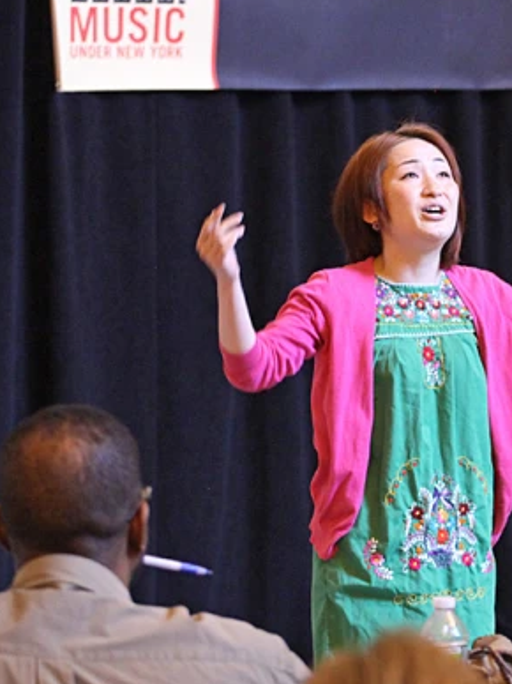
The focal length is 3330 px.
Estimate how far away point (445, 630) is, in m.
5.301
